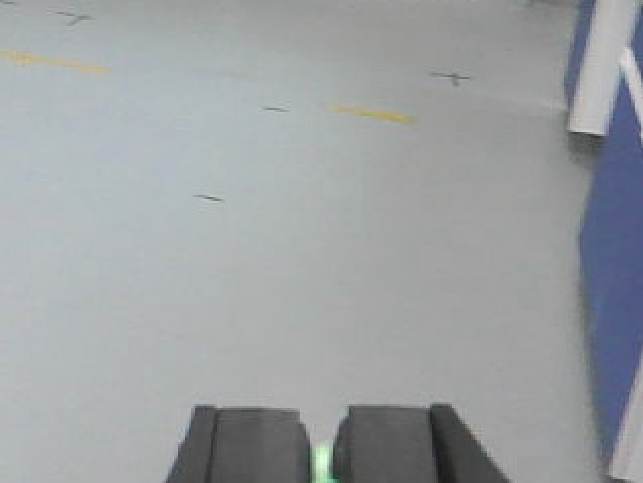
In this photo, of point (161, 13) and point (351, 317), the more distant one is point (161, 13).
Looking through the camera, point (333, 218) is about 2.36 m away.
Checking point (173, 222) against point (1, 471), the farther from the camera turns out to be point (173, 222).
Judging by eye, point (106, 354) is 1.70 m from the camera.
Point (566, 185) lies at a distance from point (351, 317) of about 0.92 m.
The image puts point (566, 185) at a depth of 2.65 m.
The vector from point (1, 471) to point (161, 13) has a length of 2.40 m.
